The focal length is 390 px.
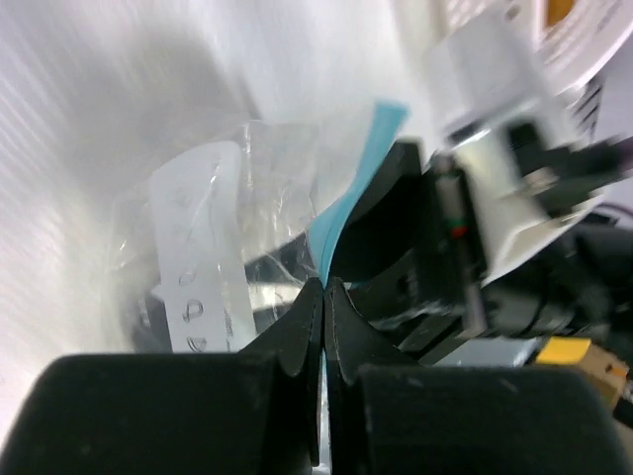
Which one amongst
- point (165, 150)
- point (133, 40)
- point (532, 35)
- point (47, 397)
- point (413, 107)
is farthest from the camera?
point (413, 107)

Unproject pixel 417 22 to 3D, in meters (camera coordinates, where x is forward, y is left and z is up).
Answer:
(0.283, -0.071, 0.159)

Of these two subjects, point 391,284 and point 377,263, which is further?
point 377,263

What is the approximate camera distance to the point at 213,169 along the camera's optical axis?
0.678 feet

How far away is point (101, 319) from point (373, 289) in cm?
15.2

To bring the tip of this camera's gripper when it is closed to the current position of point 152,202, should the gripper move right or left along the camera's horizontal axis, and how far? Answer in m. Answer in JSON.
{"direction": "left", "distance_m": 0.088}

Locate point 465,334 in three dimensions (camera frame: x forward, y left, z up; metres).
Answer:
(0.141, -0.053, -0.035)

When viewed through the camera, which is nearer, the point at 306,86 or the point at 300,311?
the point at 300,311

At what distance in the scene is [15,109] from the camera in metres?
0.154

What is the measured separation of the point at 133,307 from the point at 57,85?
11.8 cm

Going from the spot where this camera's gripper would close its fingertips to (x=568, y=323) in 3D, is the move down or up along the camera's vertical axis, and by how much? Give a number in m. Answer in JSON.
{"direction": "down", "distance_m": 0.019}

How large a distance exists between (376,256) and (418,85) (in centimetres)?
18.4

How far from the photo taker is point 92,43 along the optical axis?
16.2 cm

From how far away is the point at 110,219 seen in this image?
193 millimetres

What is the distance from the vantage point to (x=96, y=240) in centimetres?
19.2

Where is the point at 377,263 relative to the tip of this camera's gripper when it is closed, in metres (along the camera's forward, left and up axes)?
(0.044, -0.027, 0.006)

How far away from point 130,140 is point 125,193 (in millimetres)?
27

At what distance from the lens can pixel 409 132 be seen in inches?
12.76

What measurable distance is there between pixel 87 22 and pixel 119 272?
0.118m

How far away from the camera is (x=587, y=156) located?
0.106 metres

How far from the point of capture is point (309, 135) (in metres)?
0.256

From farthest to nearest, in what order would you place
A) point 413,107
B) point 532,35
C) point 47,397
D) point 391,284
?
point 413,107
point 532,35
point 391,284
point 47,397

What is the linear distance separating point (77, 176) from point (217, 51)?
0.092m

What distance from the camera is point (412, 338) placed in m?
0.154

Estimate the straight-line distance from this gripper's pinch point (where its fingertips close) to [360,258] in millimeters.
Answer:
48

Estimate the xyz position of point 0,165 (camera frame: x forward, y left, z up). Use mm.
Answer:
(157, 132, 30)
